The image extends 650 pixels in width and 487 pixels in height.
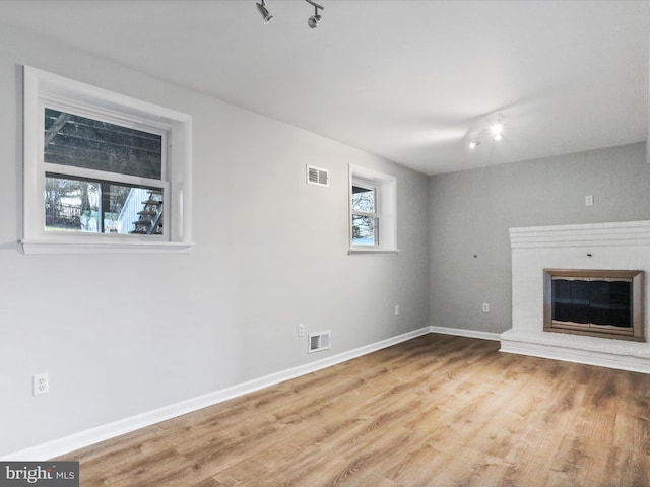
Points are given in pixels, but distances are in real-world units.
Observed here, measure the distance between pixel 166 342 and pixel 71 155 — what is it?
1435 millimetres

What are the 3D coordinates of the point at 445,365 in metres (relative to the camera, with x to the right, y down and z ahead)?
(1.31, 1.34, 4.18)

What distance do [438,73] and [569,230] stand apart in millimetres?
3152

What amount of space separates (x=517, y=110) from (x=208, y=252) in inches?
117

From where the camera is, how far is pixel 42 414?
2.26 m

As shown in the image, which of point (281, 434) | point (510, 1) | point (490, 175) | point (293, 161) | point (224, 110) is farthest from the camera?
point (490, 175)

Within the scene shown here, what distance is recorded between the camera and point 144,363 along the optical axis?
271cm

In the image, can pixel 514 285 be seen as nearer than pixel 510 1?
No

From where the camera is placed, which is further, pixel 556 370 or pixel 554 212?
pixel 554 212

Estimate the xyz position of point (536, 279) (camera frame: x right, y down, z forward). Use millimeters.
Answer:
(2757, 469, 4977)

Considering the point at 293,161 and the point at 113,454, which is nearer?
the point at 113,454

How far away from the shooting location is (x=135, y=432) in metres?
2.58

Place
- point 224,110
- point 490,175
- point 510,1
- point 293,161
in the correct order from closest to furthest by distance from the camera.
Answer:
1. point 510,1
2. point 224,110
3. point 293,161
4. point 490,175

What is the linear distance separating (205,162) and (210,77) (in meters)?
0.65

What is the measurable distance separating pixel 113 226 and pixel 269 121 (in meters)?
1.69

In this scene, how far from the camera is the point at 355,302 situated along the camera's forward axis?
460cm

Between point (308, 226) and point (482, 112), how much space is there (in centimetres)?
198

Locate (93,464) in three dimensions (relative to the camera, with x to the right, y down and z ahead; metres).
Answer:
(-1.32, 1.26, 2.19)

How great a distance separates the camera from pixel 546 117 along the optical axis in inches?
142

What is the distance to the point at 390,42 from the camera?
2.35 m

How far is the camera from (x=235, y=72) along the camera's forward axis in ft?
8.98

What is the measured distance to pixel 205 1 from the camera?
196cm

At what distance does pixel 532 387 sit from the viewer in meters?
3.51
